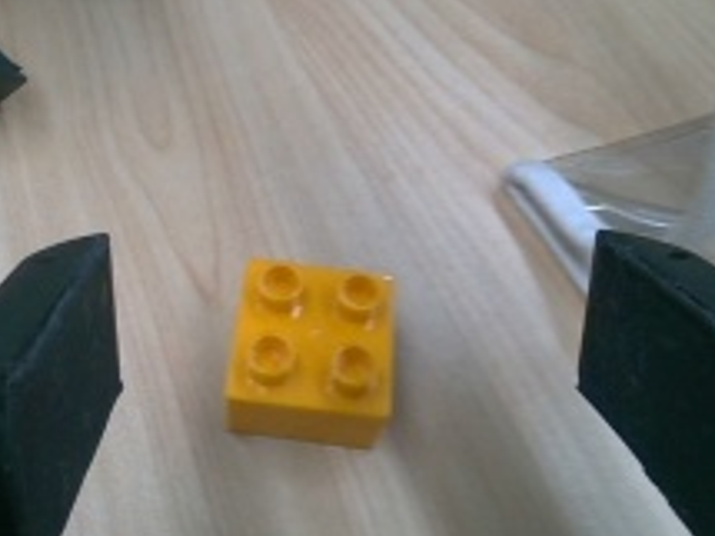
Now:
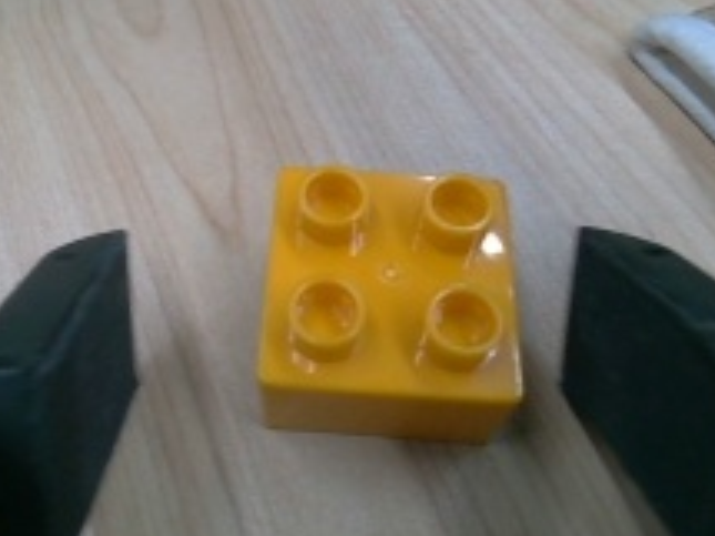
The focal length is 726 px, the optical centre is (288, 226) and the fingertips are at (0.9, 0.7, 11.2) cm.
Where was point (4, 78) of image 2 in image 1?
[55, 173]
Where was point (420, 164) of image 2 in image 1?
[348, 256]
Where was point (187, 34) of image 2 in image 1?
[189, 149]
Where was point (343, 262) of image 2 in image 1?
[285, 323]
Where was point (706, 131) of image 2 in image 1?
[548, 246]
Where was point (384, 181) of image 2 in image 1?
[314, 273]
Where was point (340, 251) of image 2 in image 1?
[284, 316]
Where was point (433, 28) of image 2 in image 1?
[366, 157]
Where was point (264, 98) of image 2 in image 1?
[241, 202]
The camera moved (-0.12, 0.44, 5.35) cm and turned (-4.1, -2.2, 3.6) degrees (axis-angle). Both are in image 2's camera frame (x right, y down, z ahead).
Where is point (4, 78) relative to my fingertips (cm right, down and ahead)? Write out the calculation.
In image 1: (55, 173)
Lens distortion: small
Corrected for the turn = (55, 173) rotated by (4.1, 2.2, -3.6) degrees = (79, 135)
Disparity in x = 79 - 4 = 75 px
Pixels from centre = 79 - 288 = -209 px
Depth = (focal length * move right - pixels from centre * move ahead) / disparity = (726 * (-0.12) - (-209) * 5.35) / 75 = (-87.12 - (-1118.15)) / 75 = 1031.03 / 75 = 13.7 cm
Right of the camera = (x - centre x) * depth / focal length = (4 - 288) * 13.7 / 726 = -5.4 cm
Down from the camera = (y - centre y) * depth / focal length = (78 - 226) * 13.7 / 726 = -2.8 cm
Offset = (right, down, depth) - fingertips = (-5.4, -2.8, 13.7) - (0.9, 0.7, 11.2) = (-6.3, -3.5, 2.5) cm
If I closed now, would that point be between the fingertips? no
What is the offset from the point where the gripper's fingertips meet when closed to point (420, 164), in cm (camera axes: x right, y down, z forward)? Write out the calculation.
In image 1: (348, 256)
Lens distortion: small
Corrected for the turn = (348, 256) rotated by (4.1, 2.2, -3.6) degrees = (376, 199)
Disparity in x = 376 - 420 = -44 px
Pixels from centre = 376 - 288 = 88 px
Depth = (focal length * move right - pixels from centre * move ahead) / disparity = (726 * (-0.12) - 88 * 5.35) / (-44) = (-87.12 - 470.8) / (-44) = -557.92 / (-44) = 12.7 cm
Right of the camera = (x - centre x) * depth / focal length = (420 - 288) * 12.7 / 726 = 2.3 cm
Down from the camera = (y - centre y) * depth / focal length = (164 - 226) * 12.7 / 726 = -1.1 cm
Offset = (right, down, depth) - fingertips = (2.3, -1.1, 12.7) - (0.9, 0.7, 11.2) = (1.4, -1.8, 1.5) cm
If I closed now, would that point be between the fingertips? no
